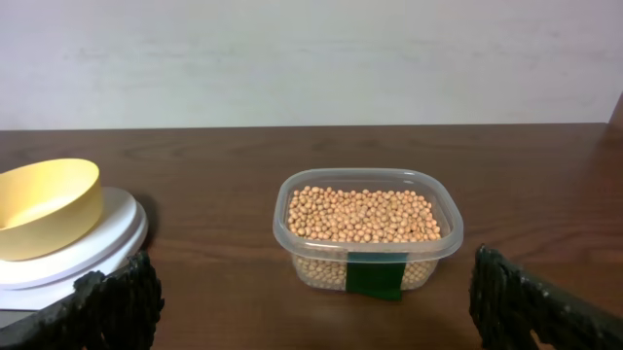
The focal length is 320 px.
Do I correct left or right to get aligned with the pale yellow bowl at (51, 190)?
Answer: left
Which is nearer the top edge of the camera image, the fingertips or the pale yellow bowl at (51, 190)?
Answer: the pale yellow bowl at (51, 190)
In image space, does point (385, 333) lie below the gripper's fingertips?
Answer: yes
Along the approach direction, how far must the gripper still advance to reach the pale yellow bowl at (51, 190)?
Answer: around 22.2 centimetres
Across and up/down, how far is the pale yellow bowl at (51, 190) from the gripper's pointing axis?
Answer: left: 27.6 centimetres, down: 8.4 centimetres
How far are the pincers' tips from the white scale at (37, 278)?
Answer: around 28.8 centimetres
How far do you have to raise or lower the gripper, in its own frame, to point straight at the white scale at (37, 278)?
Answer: down: 11.9 centimetres
